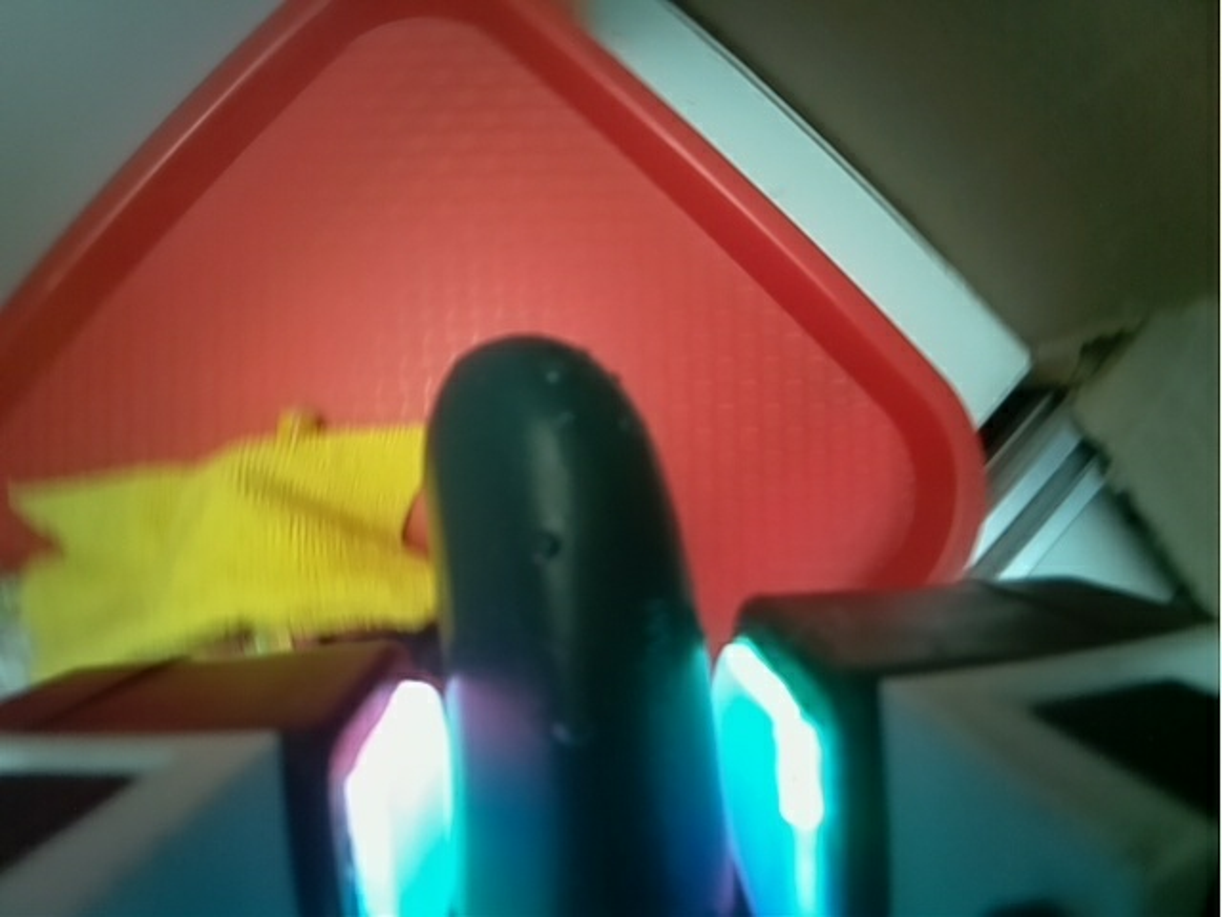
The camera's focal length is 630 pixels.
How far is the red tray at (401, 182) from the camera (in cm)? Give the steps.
Actual span ≈ 30.5 cm
Edge pixels: (96, 202), (951, 394)
Apparent span = sqrt((951 - 96)^2 + (394 - 202)^2) = 876 px
Depth = focal length * actual span / apparent span = 630 * 30.5 / 876 = 21.9 cm
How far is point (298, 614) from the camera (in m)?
0.158
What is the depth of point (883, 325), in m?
0.210
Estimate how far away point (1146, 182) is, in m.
0.151
